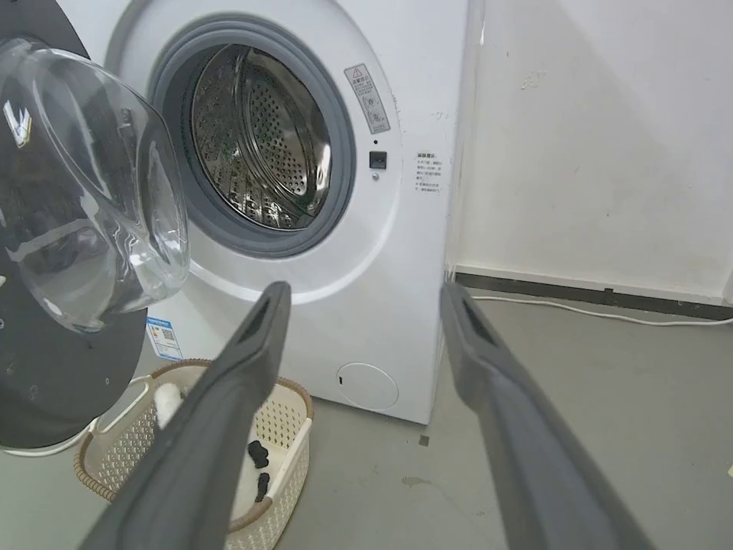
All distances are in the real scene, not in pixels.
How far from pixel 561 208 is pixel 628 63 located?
32.6 cm

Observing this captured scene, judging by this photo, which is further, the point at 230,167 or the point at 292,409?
the point at 230,167

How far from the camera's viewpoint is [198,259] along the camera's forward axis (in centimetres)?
65.4

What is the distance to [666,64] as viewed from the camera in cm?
73.7

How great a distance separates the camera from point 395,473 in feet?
2.027

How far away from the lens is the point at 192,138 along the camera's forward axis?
2.034 ft

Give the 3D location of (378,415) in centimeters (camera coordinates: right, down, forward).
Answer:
(2.2, 26.7, 71.6)

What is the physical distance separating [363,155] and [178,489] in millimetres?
466

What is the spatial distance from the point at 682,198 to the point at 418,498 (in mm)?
860

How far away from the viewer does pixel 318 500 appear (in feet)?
1.897

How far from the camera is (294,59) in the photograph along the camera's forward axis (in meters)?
0.445

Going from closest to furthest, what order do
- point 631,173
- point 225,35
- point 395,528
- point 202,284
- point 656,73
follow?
1. point 225,35
2. point 395,528
3. point 202,284
4. point 656,73
5. point 631,173

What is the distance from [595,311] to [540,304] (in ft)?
0.432

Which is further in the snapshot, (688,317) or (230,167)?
(688,317)

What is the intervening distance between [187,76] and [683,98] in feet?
3.100

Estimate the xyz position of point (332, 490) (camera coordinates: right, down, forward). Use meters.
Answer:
(-0.054, 0.342, 0.593)

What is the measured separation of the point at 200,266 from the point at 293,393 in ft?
0.928

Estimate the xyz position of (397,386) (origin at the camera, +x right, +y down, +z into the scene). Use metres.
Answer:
(0.052, 0.188, 0.635)

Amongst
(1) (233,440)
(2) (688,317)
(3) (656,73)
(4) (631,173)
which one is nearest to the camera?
(1) (233,440)

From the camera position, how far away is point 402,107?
1.386 ft

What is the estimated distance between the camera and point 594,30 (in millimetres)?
745

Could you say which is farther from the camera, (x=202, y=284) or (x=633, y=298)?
(x=633, y=298)

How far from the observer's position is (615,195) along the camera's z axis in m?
0.880
